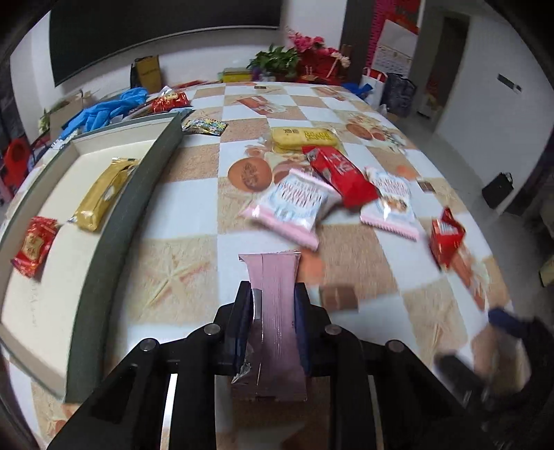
1. Which has the larger depth value, the gold bar wrapper at 102,194 or the shallow tray at 114,221?
the gold bar wrapper
2. Which is nearest the camera out of the table at 193,194 and the pink wrapped bar at 275,294?
The pink wrapped bar is the nearer one.
3. distance from the table at 193,194 to the yellow biscuit pack at 305,136 (cm)?
approx 13.5 cm
4. So how far away from us is the spot at pixel 311,223 in this picture (cm)?
Roughly 13.5 cm.
5. Tell me the distance from the viewpoint to the spot at pixel 332,140. Use cm.
The depth is 21.9 cm.
6. Quick one: depth of the long red wrapper at 341,173 (cm)?
Close to 16.9 cm.
7. How far away from the viewer does the pink-and-white packet at 293,204 sit (cm)?
Close to 14.4 cm.
8. Tell me the distance between the camera and the yellow biscuit pack at 305,136. Use cm.
It's about 21.6 cm away.
